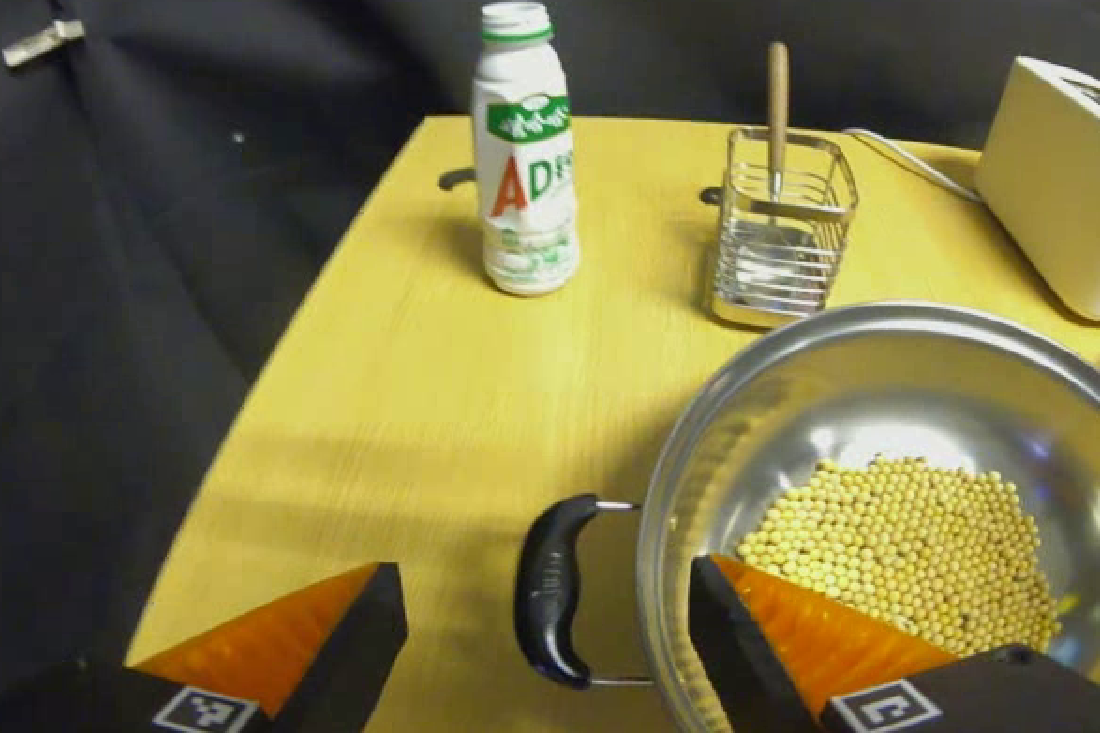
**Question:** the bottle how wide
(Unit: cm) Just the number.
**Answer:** 5.2

